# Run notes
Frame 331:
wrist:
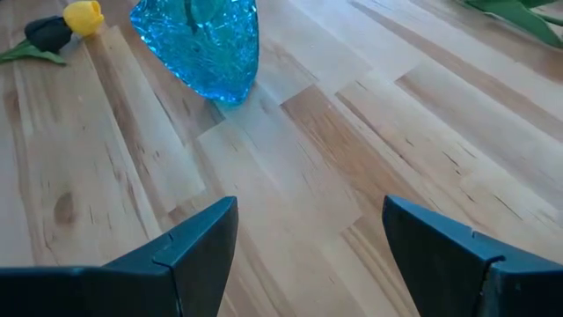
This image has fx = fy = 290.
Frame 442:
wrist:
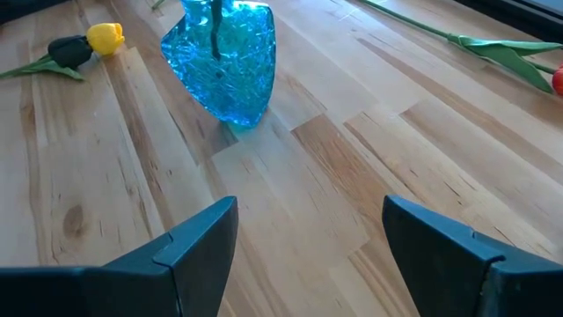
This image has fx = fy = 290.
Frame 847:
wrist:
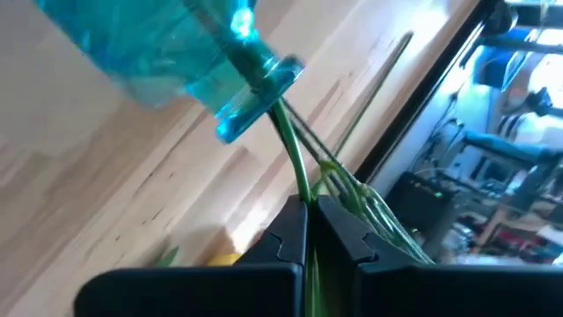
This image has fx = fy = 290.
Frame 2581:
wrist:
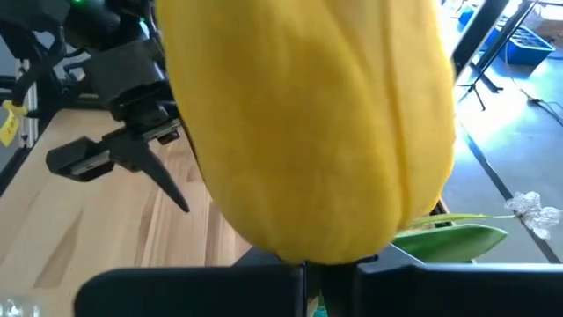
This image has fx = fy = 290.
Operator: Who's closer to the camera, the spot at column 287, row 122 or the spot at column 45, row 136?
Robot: The spot at column 287, row 122.
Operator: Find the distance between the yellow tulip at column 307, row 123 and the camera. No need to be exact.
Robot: Approx. 61 millimeters.
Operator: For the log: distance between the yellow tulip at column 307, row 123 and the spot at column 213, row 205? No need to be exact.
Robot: Approx. 449 millimeters.
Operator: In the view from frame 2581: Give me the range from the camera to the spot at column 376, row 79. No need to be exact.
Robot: Approx. 62 millimeters.
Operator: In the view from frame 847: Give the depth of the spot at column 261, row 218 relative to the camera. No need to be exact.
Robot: Approx. 296 millimeters.
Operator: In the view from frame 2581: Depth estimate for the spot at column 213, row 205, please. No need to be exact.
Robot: Approx. 482 millimeters.
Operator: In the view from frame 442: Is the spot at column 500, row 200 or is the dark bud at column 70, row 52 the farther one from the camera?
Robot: The dark bud at column 70, row 52.
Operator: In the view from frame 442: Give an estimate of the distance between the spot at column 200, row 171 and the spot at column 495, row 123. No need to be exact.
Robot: Approx. 261 millimeters.
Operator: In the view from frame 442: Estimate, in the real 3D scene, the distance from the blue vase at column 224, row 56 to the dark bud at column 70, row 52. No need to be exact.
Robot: Approx. 264 millimeters.
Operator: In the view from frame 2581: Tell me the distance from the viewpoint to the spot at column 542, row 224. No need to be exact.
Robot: Approx. 1694 millimeters.
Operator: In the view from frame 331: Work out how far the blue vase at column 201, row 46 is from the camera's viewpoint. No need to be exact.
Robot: Approx. 198 millimeters.
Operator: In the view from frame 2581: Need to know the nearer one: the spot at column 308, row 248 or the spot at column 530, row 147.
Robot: The spot at column 308, row 248.
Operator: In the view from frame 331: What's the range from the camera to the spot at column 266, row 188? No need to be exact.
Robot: Approx. 216 millimeters.
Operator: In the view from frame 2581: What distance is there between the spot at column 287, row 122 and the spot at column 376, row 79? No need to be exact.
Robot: Approx. 22 millimeters.
